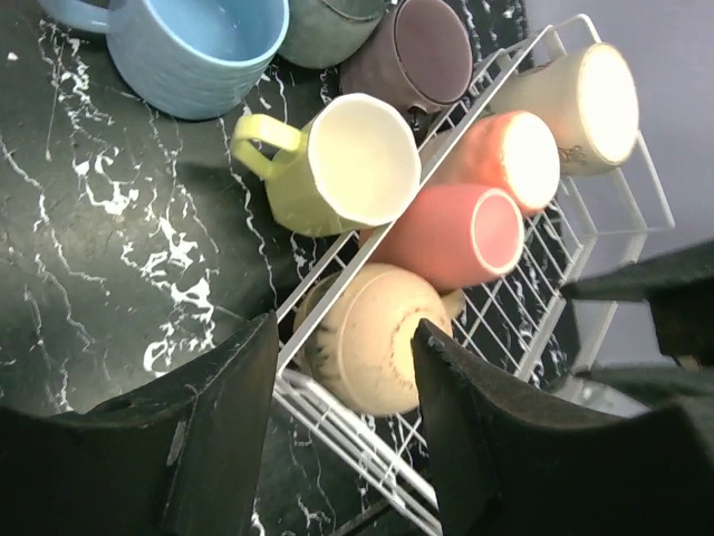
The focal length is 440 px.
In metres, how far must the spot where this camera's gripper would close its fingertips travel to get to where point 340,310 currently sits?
0.115

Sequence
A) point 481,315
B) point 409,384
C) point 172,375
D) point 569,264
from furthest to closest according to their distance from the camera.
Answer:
point 569,264, point 481,315, point 409,384, point 172,375

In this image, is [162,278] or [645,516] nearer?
[645,516]

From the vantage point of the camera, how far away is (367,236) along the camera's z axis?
0.318 m

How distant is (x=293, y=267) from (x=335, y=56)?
6.70 inches

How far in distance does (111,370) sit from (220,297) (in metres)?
0.088

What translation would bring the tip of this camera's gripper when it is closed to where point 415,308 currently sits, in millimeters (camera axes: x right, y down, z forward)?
(42, 4, 116)

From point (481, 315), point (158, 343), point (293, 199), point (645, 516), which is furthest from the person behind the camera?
point (481, 315)

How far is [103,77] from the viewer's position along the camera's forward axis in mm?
292

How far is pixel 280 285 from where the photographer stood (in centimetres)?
36.2

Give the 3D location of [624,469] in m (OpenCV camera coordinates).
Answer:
(0.026, 0.019, 0.041)

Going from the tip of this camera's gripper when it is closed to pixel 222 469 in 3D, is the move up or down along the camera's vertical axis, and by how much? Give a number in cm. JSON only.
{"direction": "down", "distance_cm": 2.2}

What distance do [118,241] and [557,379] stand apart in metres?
0.546

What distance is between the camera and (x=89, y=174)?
28.7 cm

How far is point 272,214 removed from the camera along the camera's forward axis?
0.350 meters

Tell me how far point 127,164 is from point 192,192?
0.046m

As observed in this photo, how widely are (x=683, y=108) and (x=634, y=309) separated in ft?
0.836

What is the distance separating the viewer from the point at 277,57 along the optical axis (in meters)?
0.365

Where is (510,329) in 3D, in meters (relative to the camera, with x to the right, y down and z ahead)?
(0.195, 0.071, 0.528)

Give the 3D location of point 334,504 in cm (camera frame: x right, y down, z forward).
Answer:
(-1.3, 20.7, 38.6)

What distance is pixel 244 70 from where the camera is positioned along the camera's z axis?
26.7cm

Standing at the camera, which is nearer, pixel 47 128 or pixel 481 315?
pixel 47 128

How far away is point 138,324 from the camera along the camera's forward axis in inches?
11.89

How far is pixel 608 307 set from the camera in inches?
19.64

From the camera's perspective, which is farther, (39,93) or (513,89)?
(513,89)

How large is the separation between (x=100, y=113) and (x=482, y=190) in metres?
0.259

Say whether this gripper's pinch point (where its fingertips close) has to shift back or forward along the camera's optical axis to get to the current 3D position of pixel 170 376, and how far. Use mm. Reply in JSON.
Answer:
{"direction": "back", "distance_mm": 57}
